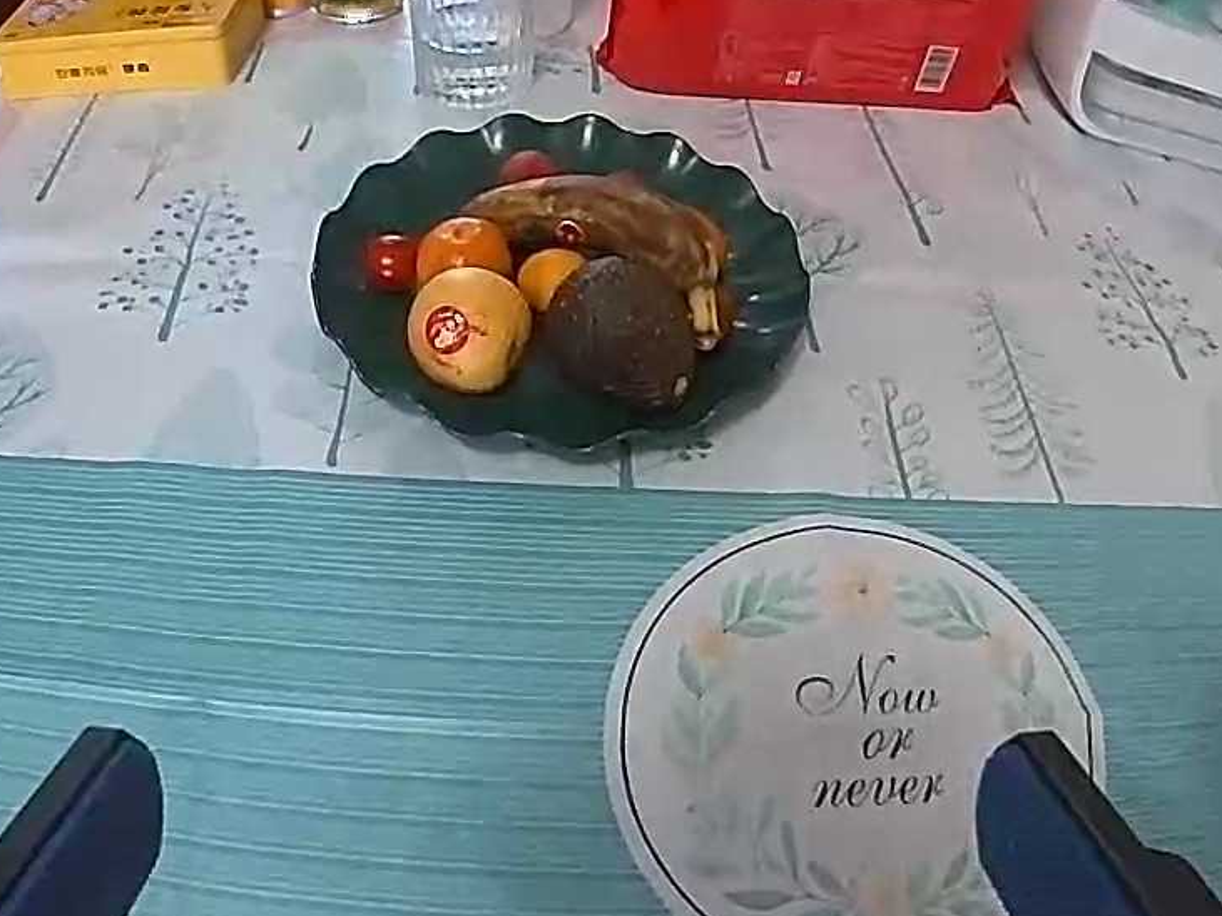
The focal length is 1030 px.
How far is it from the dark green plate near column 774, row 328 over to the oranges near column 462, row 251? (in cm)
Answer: The estimated distance from the oranges near column 462, row 251 to the dark green plate near column 774, row 328 is 15.1 cm.
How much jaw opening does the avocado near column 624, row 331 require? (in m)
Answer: The real-world width of the avocado near column 624, row 331 is close to 0.068 m.
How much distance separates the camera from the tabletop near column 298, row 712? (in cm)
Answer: The depth of the tabletop near column 298, row 712 is 36.7 cm.
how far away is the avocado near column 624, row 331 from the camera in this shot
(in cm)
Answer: From the lens, the avocado near column 624, row 331 is about 42.5 cm away.
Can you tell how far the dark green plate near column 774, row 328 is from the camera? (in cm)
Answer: From the viewpoint of this photo, the dark green plate near column 774, row 328 is 47.6 cm away.
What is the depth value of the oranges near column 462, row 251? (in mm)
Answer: The z-distance from the camera to the oranges near column 462, row 251 is 475 mm.
